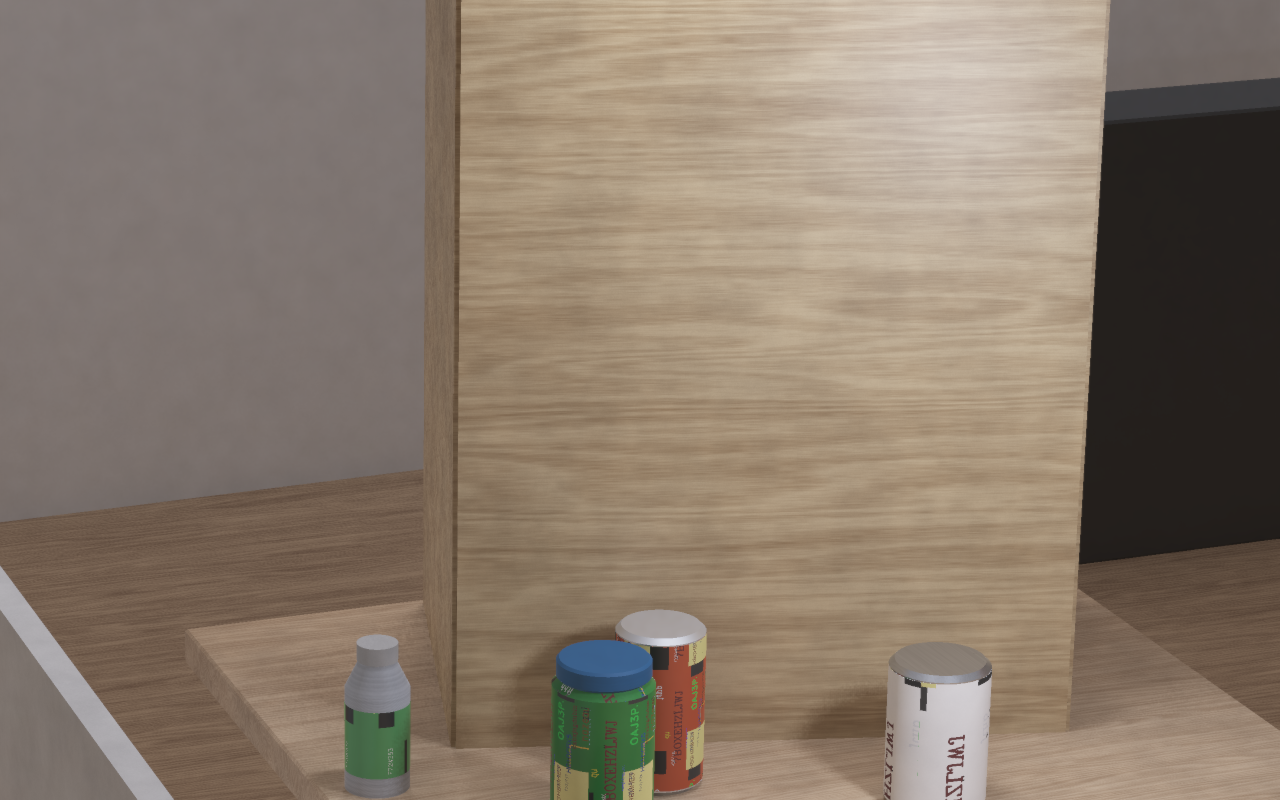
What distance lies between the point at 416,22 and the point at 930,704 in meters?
2.848

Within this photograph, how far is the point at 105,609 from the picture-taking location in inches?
208.30

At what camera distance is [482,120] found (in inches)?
114.90

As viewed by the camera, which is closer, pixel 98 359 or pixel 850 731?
pixel 850 731

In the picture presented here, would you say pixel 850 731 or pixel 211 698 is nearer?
pixel 850 731

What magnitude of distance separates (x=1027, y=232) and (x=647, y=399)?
0.301 m

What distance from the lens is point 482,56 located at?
9.528 feet

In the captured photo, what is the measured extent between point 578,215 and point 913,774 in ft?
1.528

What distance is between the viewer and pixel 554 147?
2.931 metres

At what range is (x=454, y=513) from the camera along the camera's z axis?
3011 millimetres

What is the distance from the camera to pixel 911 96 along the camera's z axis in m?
2.950

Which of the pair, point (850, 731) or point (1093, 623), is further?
point (1093, 623)

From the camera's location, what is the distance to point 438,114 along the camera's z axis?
3082 mm

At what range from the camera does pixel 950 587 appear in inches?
120.94

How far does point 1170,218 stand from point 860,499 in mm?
2448

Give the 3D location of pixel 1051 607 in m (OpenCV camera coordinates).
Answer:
(0.308, 0.155, 3.087)

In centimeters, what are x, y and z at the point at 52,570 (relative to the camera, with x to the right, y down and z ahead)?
(-77.1, 22.4, 542.2)
